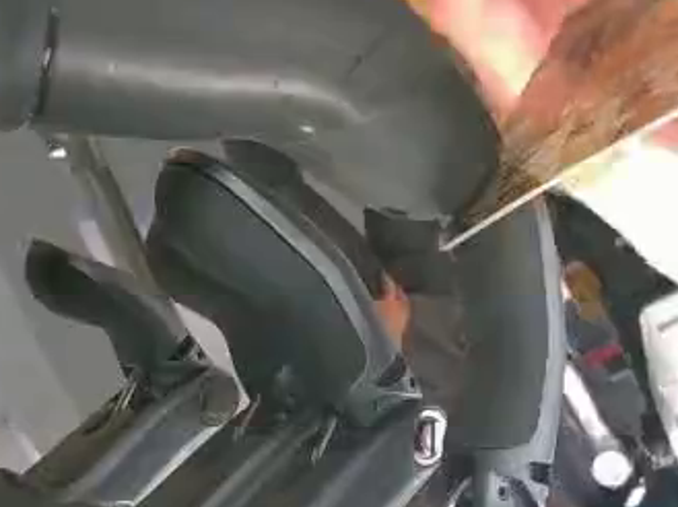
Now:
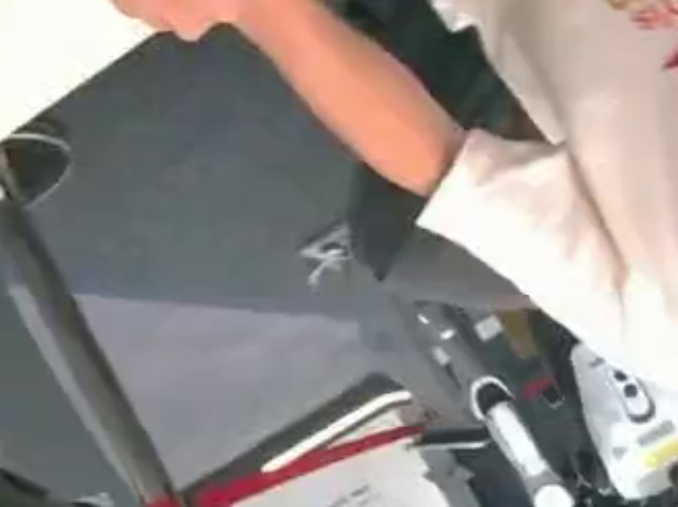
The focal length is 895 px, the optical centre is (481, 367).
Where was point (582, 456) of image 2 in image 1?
[645, 421]
